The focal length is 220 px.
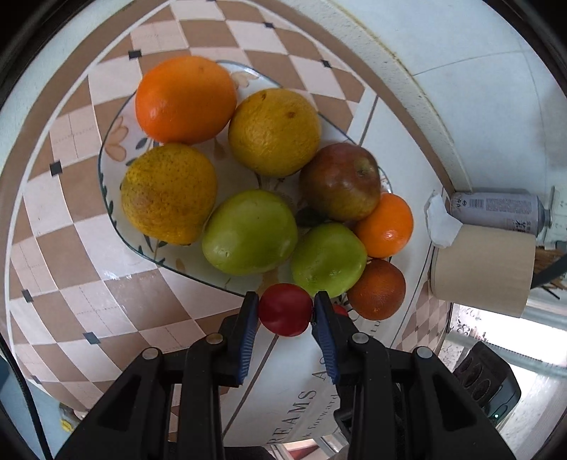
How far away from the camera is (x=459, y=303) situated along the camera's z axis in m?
0.298

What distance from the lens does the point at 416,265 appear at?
0.967 ft

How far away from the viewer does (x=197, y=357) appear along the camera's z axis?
0.061 m

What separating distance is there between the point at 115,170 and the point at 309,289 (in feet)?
0.517

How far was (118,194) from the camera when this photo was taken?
105mm

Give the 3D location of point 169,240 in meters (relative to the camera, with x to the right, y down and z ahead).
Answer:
(-0.062, 0.000, 0.105)

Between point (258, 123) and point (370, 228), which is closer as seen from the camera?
point (258, 123)

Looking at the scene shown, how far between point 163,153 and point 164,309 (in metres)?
0.118

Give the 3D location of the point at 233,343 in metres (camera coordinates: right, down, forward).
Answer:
(-0.019, 0.038, 0.072)

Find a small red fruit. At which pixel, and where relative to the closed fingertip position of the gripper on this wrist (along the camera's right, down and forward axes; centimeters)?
(285,310), offset (0.1, 0.2, -2.1)

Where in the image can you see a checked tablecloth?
(71, 226)

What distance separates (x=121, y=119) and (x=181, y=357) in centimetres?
14.1

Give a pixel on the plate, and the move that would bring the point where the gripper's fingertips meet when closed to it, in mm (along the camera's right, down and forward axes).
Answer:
[106, 166], offset (-110, -80, -36)

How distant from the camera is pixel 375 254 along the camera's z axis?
0.564ft

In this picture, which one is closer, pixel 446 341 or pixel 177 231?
pixel 177 231

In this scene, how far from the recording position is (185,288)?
15.2 centimetres

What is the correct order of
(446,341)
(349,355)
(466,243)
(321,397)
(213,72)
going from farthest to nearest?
(446,341)
(466,243)
(321,397)
(213,72)
(349,355)

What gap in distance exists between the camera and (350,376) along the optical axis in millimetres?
60

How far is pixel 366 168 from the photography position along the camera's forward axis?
0.454 ft

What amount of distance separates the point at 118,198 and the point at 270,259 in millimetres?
105
